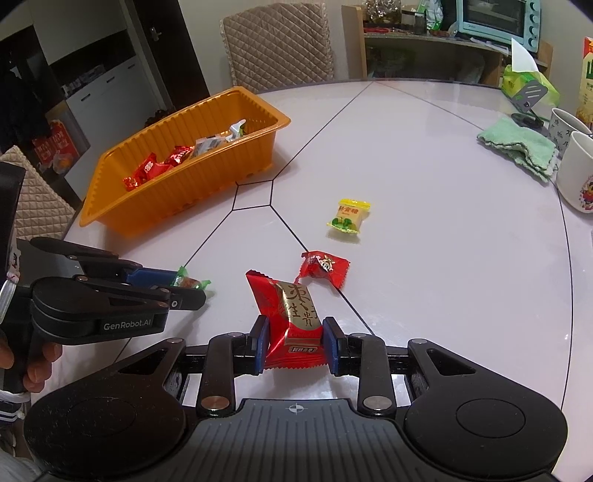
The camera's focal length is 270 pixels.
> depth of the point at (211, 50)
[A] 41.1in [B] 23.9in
A
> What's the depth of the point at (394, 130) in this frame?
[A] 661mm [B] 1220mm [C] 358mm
C
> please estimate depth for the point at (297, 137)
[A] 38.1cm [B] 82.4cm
A
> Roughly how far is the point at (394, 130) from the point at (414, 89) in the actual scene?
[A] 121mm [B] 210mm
B
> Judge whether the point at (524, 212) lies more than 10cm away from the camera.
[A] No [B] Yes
B
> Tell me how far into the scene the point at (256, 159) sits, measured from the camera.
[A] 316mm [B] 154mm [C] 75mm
A
